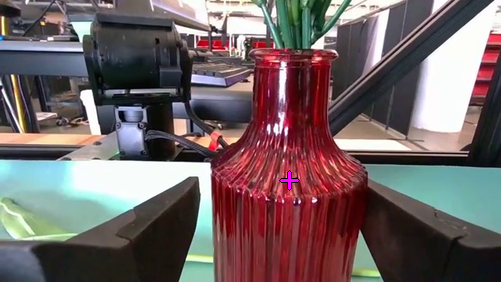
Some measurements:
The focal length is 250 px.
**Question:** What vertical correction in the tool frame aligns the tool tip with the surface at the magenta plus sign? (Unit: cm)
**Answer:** 1.8 up

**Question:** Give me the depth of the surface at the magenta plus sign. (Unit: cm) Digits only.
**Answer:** 7.8

